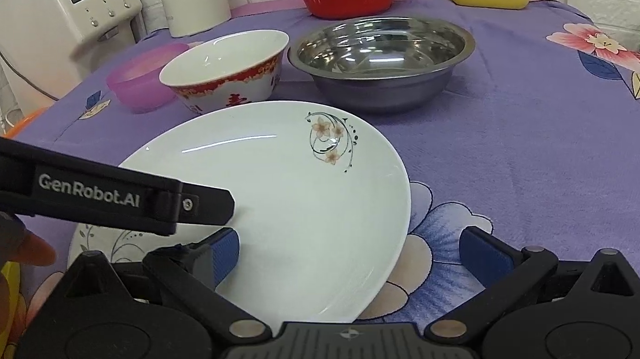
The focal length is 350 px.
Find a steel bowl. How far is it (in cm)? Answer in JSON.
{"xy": [369, 65], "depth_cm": 29.2}
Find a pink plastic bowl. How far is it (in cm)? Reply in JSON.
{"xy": [134, 83], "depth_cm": 28.0}
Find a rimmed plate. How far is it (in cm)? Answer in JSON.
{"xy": [318, 185], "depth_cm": 18.7}
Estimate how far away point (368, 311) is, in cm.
12.8
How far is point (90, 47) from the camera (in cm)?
56.8
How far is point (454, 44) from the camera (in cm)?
25.3
